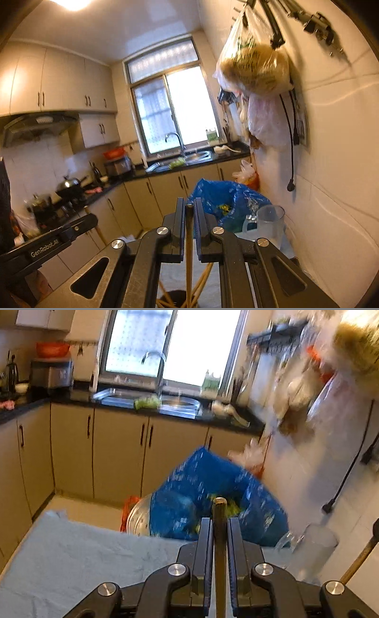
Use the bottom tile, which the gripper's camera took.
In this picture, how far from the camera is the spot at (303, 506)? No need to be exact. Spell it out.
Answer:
Seven hundred eighty-five millimetres.
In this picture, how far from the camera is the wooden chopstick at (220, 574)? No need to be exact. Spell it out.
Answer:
One hundred eighteen millimetres.
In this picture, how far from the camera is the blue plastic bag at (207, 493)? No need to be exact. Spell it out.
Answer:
Seven hundred ninety-six millimetres.
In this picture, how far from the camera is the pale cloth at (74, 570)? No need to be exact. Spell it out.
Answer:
Three hundred eighty millimetres.
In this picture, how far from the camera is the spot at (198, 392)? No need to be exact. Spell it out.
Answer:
One thousand eight hundred sixty-three millimetres.
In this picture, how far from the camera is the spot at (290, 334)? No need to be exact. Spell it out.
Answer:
Nine hundred eighty-three millimetres.
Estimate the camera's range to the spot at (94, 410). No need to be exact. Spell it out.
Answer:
One thousand three hundred twenty-one millimetres.
